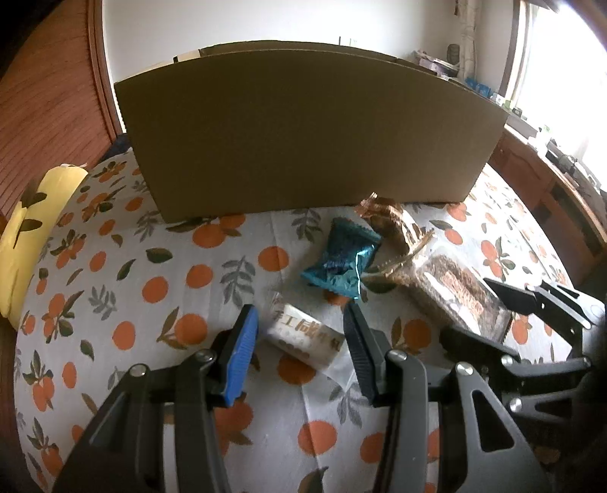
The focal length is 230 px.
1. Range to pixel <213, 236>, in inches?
6.5 inches.
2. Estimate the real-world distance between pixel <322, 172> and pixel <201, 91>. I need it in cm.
9.8 centimeters.
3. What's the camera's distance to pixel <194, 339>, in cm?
11.8 centimeters.
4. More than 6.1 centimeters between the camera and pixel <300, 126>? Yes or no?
Yes.
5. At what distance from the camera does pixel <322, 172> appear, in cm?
15.8 centimeters.
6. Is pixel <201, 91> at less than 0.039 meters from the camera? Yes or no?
No.
